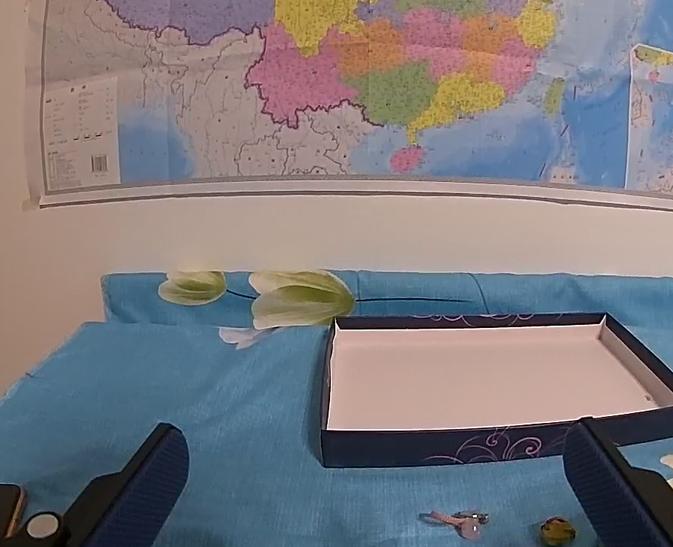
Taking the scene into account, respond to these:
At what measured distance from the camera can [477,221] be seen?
0.528 metres

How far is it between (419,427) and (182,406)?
191 millimetres

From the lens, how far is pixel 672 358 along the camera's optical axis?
393 millimetres

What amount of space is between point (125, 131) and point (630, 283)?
26.37 inches

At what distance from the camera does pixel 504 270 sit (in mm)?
541

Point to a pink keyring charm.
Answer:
(458, 522)

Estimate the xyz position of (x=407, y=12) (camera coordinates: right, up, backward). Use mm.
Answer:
(74, 292, -461)

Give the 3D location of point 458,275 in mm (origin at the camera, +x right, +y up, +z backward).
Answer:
(143, -2, -537)

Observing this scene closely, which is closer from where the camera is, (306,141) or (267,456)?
(267,456)

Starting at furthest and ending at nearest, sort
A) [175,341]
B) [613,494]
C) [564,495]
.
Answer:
[175,341]
[564,495]
[613,494]

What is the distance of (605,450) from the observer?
84 millimetres

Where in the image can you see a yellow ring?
(555, 531)

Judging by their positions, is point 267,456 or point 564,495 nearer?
point 564,495

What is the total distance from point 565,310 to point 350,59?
1.268ft

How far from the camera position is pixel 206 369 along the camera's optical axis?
420 mm

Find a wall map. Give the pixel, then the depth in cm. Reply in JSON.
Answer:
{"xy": [371, 1], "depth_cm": 46.0}

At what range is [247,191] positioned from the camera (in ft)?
1.775

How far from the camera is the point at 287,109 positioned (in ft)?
1.671

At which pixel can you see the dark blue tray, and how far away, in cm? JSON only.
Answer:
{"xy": [493, 442], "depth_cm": 28.5}

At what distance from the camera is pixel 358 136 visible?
1.677 feet

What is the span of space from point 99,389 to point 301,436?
0.196 m
